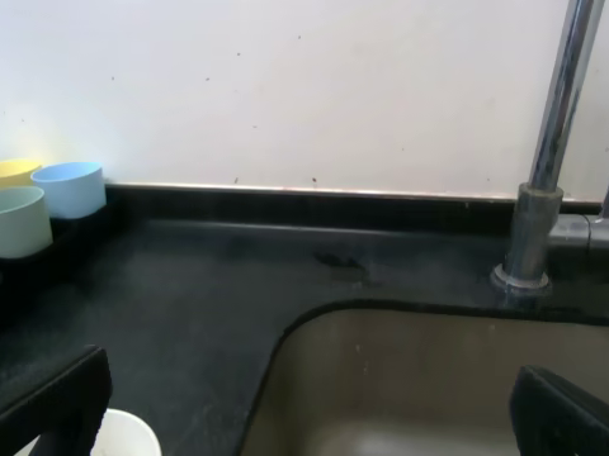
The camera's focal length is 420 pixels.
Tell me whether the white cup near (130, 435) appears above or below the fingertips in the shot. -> The white cup near (130, 435) appears below the fingertips in the shot.
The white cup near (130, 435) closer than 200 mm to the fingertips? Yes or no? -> yes
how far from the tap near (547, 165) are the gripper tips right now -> The straight-line distance between the gripper tips and the tap near (547, 165) is 343 mm.
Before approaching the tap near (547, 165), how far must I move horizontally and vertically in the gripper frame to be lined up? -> The in-plane displacement from the gripper axis to the tap near (547, 165) amounts to 201 mm to the right and 45 mm down.
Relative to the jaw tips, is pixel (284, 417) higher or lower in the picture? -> Pixel (284, 417) is lower in the picture.
